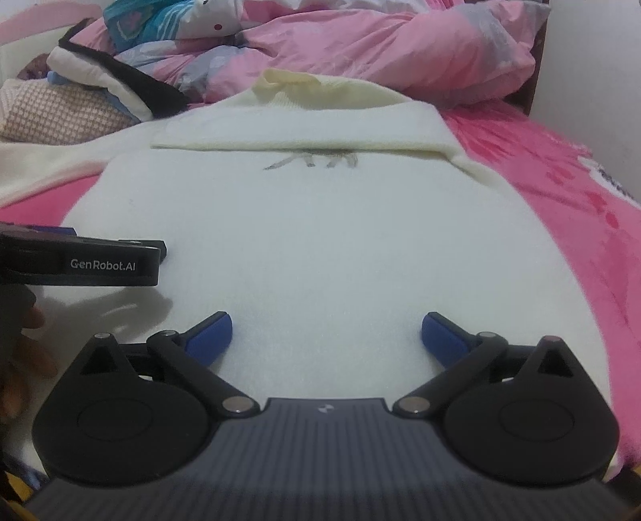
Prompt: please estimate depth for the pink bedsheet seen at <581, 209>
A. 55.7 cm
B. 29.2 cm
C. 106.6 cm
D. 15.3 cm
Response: B

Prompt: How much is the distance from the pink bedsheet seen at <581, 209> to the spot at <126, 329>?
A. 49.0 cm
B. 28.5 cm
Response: A

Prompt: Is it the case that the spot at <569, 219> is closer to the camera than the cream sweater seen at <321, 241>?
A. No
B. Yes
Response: A

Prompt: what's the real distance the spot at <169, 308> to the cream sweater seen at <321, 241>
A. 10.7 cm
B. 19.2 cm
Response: A

